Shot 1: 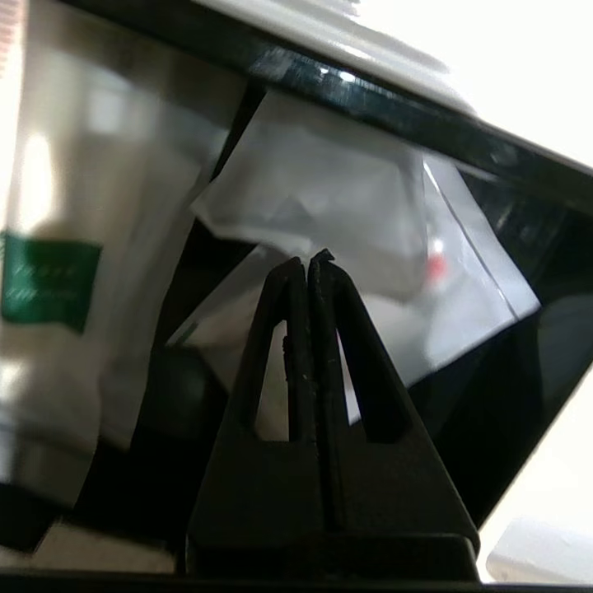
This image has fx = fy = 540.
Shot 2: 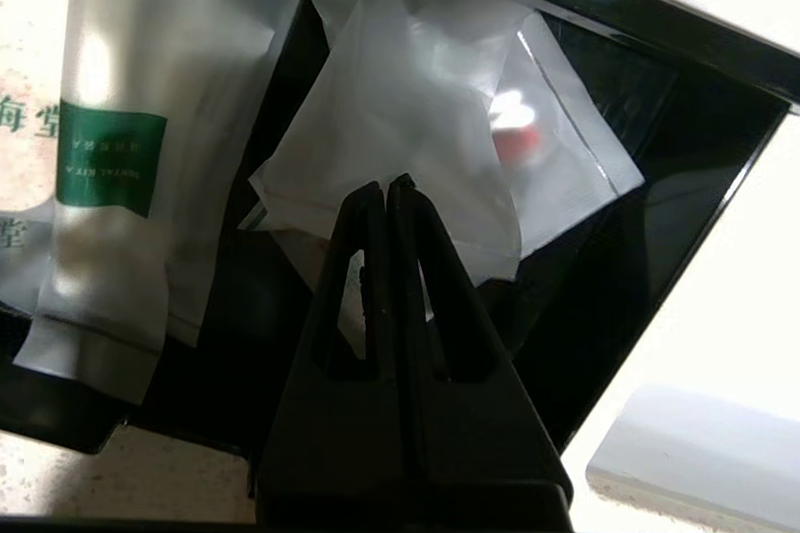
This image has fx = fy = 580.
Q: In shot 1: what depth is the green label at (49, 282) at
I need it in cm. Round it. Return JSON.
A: {"value_cm": 15}
